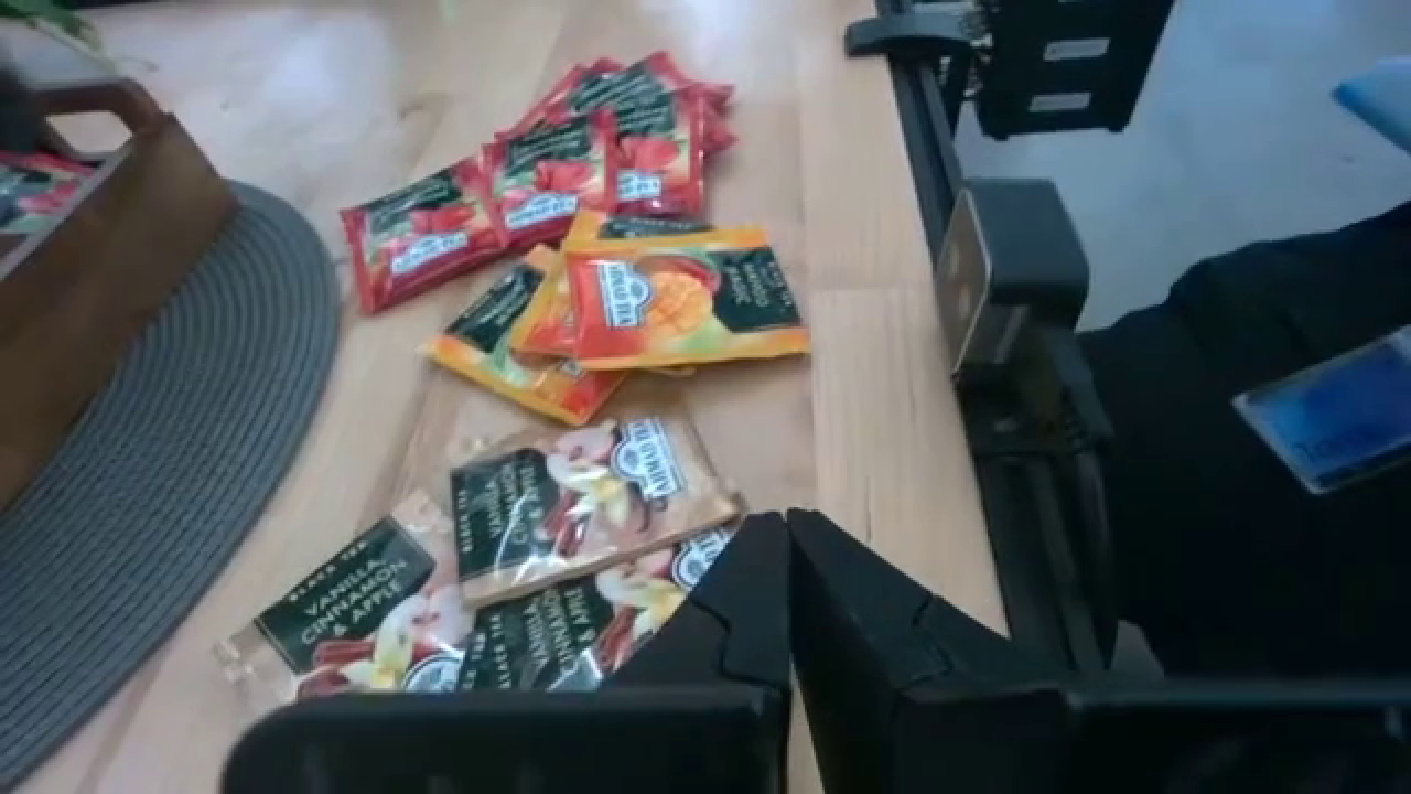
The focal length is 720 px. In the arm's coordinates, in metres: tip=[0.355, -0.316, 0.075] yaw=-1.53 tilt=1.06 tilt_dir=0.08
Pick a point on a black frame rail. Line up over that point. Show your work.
Black frame rail: pixel (929, 168)
Going straight down, the gripper lands at: (774, 697)
Gap right in the picture: about 0.075 m
Gap up in the picture: about 0.209 m
Picture right, in the arm's axes = (cos(yaw), sin(yaw)) = (cos(-1.53), sin(-1.53)) = (0.041, -0.999)
Picture up, in the arm's axes = (-sin(yaw), cos(yaw)) = (0.999, 0.041)
Move = gap right * picture right + gap up * picture up = 0.075 * (0.041, -0.999) + 0.209 * (0.999, 0.041) = (0.212, -0.066) m
Target = tip + move = (0.355, -0.316) + (0.212, -0.066) = (0.567, -0.382) m
Distance to move = sqrt(0.212^2 + (-0.066)^2) = 0.222 m
Lined up already (within 0.02 m)? 0.222 >= 0.02, so no
